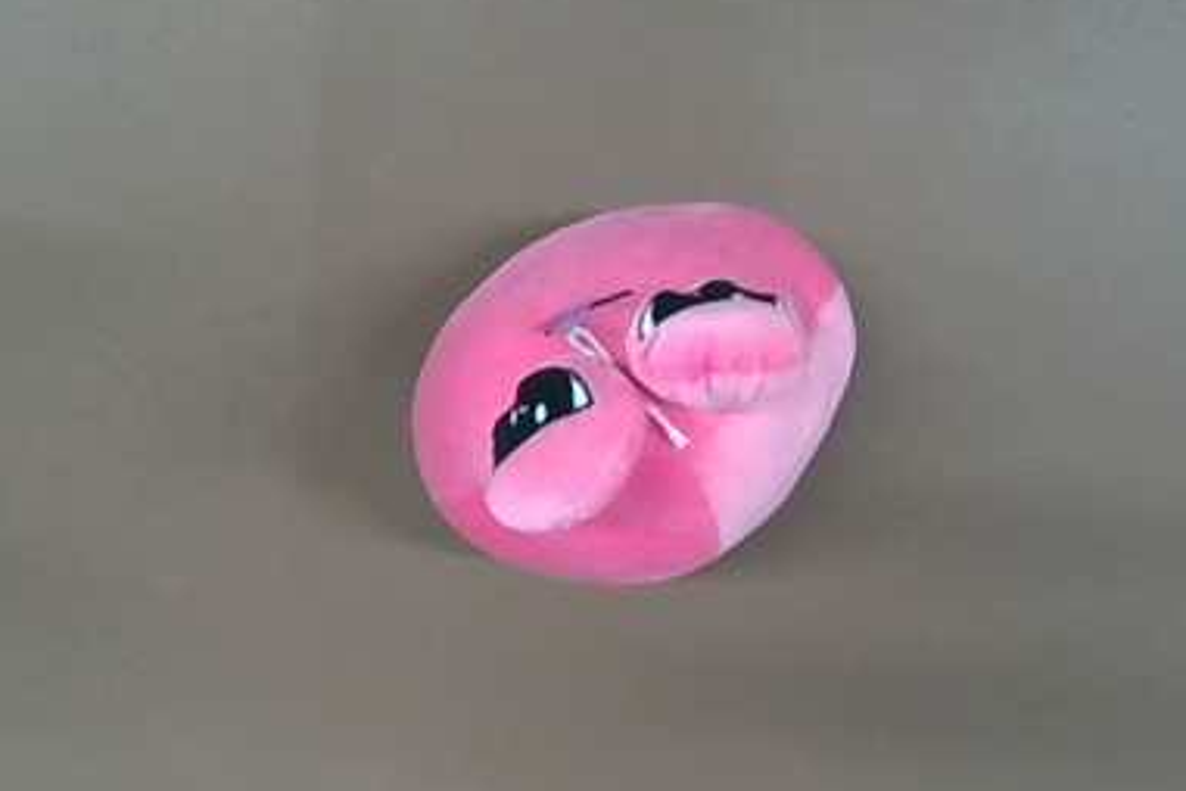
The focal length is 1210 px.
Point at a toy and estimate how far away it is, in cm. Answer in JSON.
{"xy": [627, 400], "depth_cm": 38.5}
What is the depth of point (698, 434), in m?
0.41
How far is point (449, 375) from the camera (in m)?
0.46
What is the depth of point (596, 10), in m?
0.52
